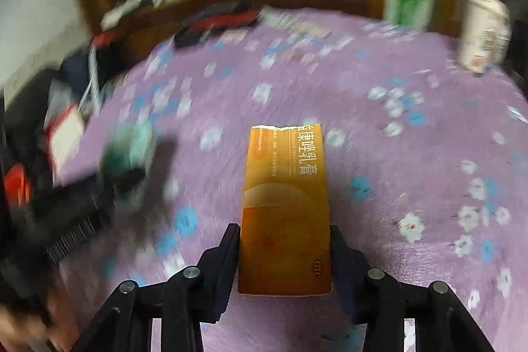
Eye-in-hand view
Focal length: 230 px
Relative to where the orange medicine box at pixel [285, 208] is in the frame, is the teal packet at pixel [130, 153] up or down?

up

Relative to the orange medicine box at pixel [285, 208], which way is the teal packet at pixel [130, 153] in the photo: right or left?

left

Is the orange medicine box at pixel [285, 208] thinner than 0.02 m across? True or false?

false

